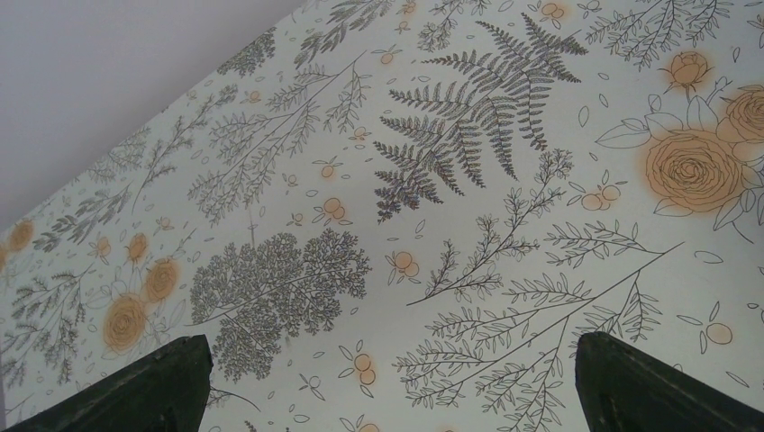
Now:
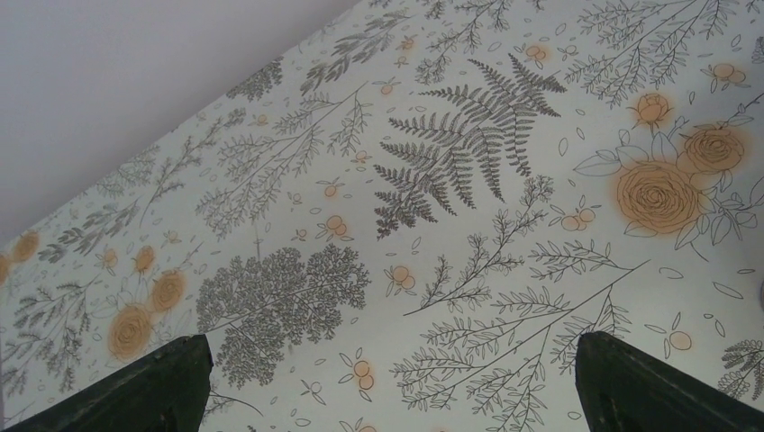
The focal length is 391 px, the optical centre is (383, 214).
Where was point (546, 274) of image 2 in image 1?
[564, 260]
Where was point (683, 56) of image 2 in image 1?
[726, 6]
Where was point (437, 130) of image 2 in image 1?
[442, 102]
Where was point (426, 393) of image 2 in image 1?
[432, 389]
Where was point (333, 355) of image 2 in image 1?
[332, 347]
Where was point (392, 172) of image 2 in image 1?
[393, 149]
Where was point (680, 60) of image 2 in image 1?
[723, 11]
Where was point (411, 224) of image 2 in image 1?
[414, 206]
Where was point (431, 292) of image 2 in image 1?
[436, 280]
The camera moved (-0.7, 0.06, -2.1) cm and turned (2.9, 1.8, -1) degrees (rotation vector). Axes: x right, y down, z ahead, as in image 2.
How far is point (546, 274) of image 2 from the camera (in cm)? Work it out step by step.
Match in image 1: (564, 260)
Lens distortion: small
With the camera's turn undone = (564, 260) rotated by (-2.9, -1.8, 1) degrees = (550, 282)
Disparity in y = 282 - 274 = 8 px, too small to triangulate
Estimated depth ≈ 22.0 cm
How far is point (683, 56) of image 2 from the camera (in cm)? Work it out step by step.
Match in image 1: (726, 6)
Lens distortion: small
With the camera's turn undone = (726, 6) rotated by (-2.9, -1.8, 1) degrees = (700, 41)
Disparity in x = 700 - 683 = 17 px
Pixels from centre = 700 - 383 = 317 px
Depth = (focal length * move right - pixels from centre * move ahead) / disparity = (391 * (-0.7) - 317 * (-2.1)) / 17 = (-273.7 - (-665.7)) / 17 = 392 / 17 = 23.1 cm
